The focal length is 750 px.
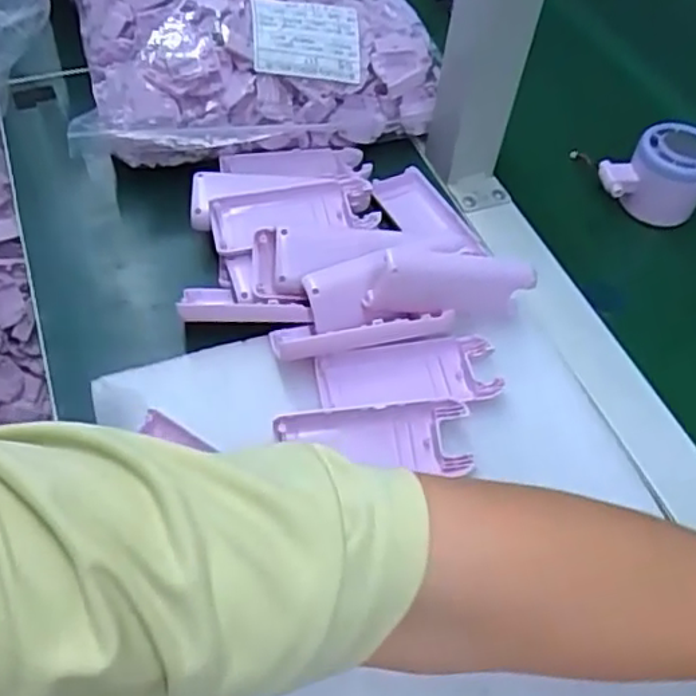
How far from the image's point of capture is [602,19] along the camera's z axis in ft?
3.643

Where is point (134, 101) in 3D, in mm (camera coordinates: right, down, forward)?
(-141, -164, 485)

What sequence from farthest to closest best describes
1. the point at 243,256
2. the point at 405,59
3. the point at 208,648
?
the point at 405,59 → the point at 243,256 → the point at 208,648

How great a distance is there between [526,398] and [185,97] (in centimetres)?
29.8

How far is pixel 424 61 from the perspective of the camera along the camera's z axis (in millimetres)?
550

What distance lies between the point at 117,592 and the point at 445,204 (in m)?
0.408

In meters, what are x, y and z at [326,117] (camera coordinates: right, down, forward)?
(-0.016, -0.168, 0.537)

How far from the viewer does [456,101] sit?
0.542 meters

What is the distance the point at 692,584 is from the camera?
0.868 feet

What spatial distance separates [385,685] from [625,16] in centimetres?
108.3

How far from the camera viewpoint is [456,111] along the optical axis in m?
0.545

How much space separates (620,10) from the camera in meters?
1.104

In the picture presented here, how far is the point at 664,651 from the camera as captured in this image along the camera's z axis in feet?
0.904

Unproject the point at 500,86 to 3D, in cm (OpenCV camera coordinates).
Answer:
(10.5, -18.1, 51.1)

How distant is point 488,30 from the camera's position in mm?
497

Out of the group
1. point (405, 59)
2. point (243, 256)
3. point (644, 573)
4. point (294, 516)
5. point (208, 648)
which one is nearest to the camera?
point (208, 648)

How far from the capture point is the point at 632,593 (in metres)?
0.259

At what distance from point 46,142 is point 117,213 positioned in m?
0.102

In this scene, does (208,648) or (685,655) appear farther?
(685,655)

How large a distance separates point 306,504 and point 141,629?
0.191ft

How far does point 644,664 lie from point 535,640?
0.152 feet

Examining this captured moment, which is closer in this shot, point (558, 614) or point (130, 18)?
point (558, 614)
